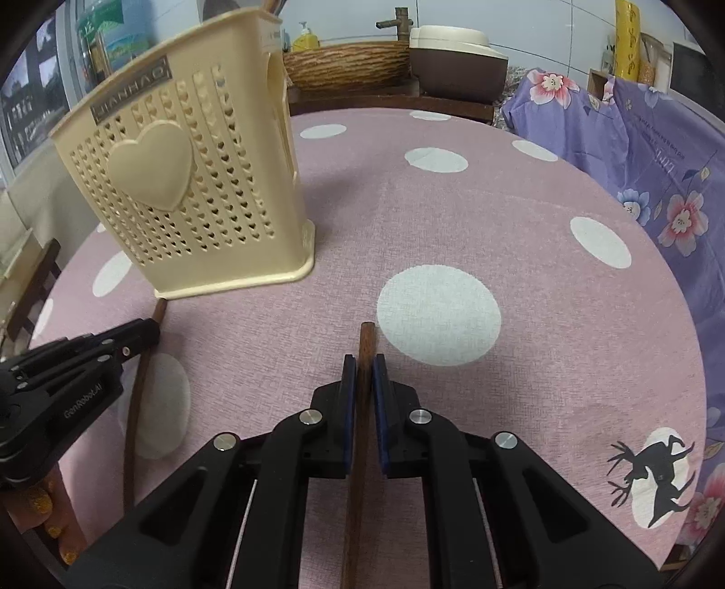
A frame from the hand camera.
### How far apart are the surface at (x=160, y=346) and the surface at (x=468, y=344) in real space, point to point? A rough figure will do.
19 cm

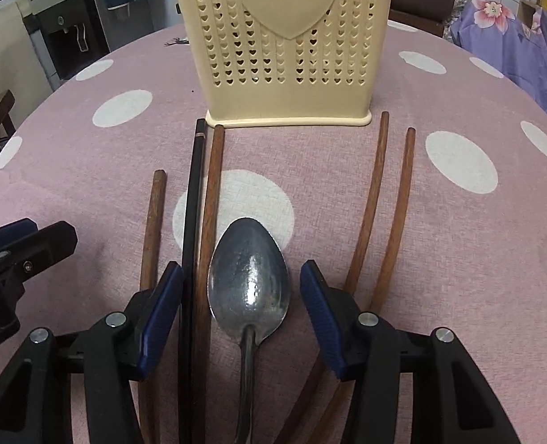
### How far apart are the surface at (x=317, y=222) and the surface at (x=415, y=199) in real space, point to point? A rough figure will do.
7 cm

